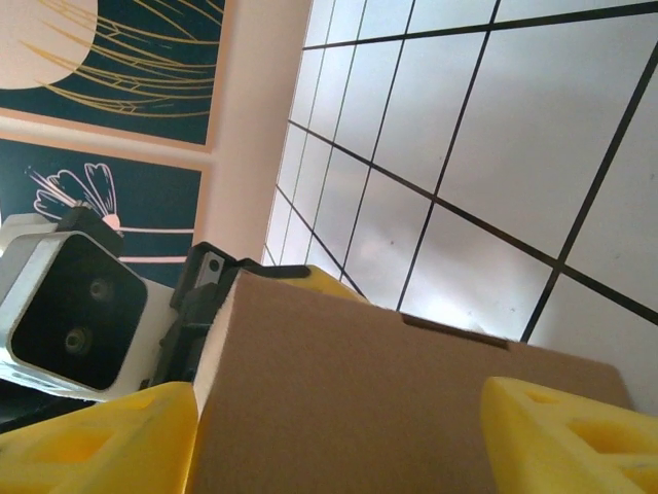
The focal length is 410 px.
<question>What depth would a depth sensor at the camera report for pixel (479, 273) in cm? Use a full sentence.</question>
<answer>The picture puts pixel (479, 273) at a depth of 21.6 cm.</answer>
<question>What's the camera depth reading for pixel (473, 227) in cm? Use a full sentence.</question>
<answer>The range from the camera to pixel (473, 227) is 22.3 cm.</answer>
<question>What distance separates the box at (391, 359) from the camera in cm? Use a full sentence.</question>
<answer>Seen from the camera, the box at (391, 359) lies at a depth of 10.0 cm.</answer>
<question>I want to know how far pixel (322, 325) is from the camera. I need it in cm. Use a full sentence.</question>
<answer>The scene depth at pixel (322, 325) is 9.9 cm.</answer>
